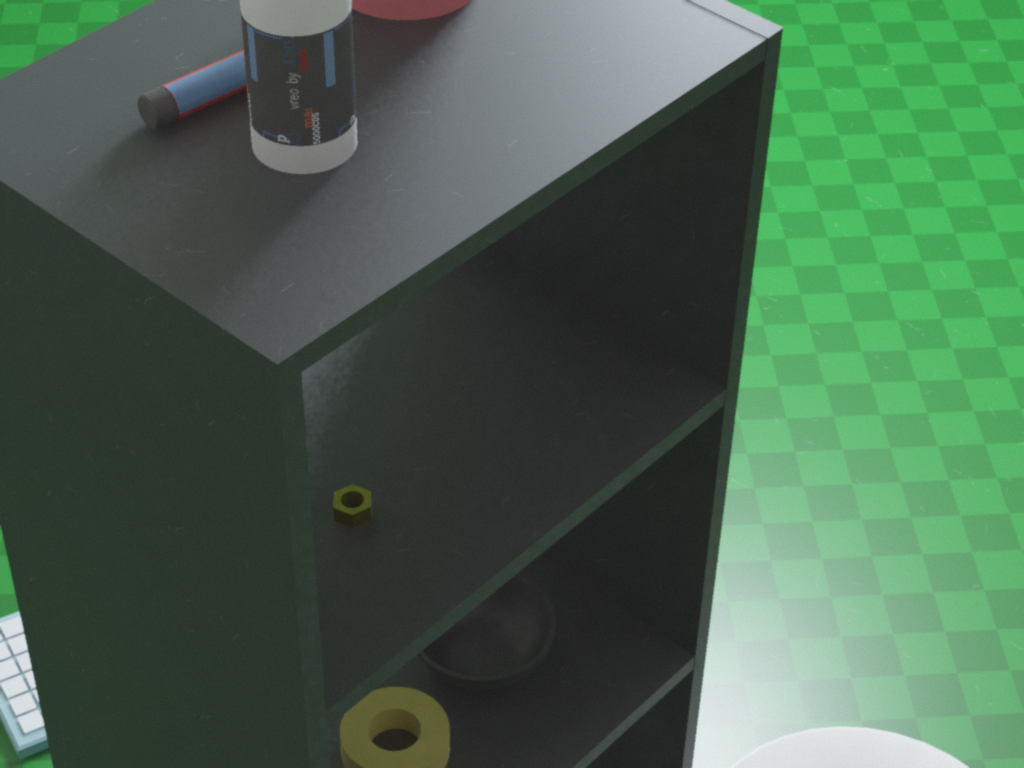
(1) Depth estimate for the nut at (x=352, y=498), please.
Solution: Approximately 1.08 metres.
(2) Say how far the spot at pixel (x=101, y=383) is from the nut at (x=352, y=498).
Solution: Roughly 0.19 metres.
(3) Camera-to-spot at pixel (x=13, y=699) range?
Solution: It's roughly 1.56 metres from the lens.
